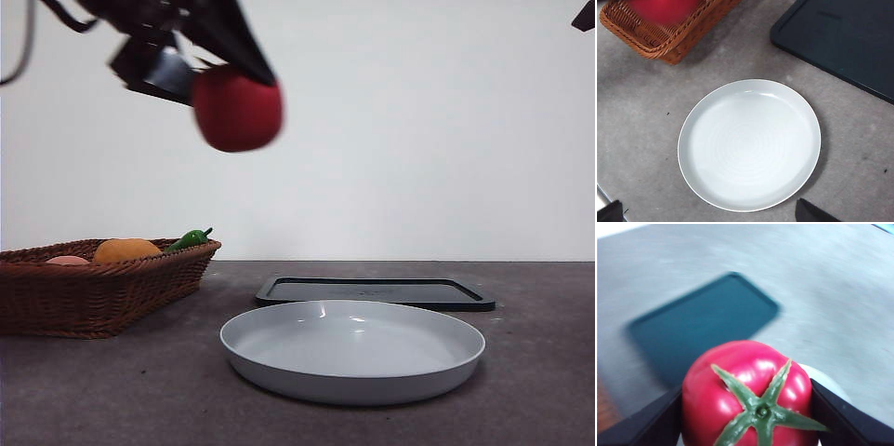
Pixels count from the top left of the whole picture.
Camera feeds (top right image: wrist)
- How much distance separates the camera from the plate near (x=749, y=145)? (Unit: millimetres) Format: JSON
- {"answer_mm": 372}
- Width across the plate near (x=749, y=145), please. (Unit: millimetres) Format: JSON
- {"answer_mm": 185}
